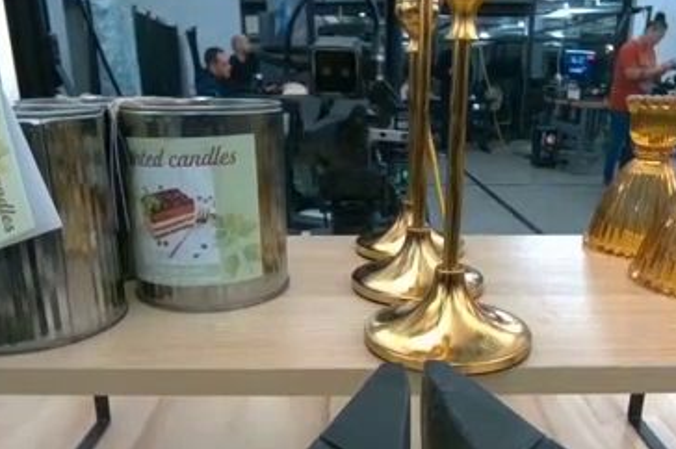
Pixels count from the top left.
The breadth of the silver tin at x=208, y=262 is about 7.1 cm.
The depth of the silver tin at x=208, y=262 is 27.4 cm.
